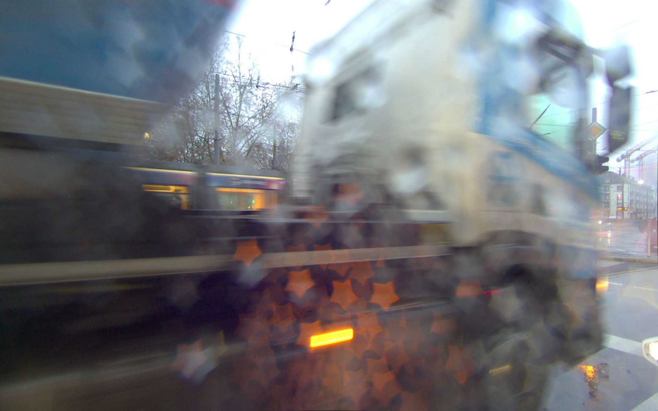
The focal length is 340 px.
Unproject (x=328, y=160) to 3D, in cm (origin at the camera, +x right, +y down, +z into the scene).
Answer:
(-2, -33, 242)

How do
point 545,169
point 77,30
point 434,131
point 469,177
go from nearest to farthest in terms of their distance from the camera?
point 77,30 → point 434,131 → point 469,177 → point 545,169

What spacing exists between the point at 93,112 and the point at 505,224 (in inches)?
87.5

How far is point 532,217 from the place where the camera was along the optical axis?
2.21 m

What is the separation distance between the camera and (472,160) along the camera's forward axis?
1.77 m

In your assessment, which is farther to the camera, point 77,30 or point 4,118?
point 77,30

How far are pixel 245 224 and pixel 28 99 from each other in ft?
3.06

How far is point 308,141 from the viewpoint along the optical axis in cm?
281

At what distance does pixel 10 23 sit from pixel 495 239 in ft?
7.73

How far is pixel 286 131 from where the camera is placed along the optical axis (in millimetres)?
3149

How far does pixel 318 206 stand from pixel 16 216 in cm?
156

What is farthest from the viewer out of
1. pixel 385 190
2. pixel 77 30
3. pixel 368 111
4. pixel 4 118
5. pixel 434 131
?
pixel 368 111

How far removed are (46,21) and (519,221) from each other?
95.1 inches

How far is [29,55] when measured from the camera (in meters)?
1.11

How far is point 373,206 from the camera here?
2002mm

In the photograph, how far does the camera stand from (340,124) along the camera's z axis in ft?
7.77

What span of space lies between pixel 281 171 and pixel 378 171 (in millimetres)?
1136

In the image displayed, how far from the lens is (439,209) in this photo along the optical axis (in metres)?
1.67

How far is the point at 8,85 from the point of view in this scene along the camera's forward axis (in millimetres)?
1127

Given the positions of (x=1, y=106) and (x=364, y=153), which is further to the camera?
(x=364, y=153)

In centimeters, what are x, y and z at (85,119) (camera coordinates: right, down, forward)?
(-111, -38, 152)

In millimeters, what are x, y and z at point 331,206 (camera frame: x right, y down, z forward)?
(-3, -11, 2409)

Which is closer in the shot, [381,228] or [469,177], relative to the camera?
[469,177]
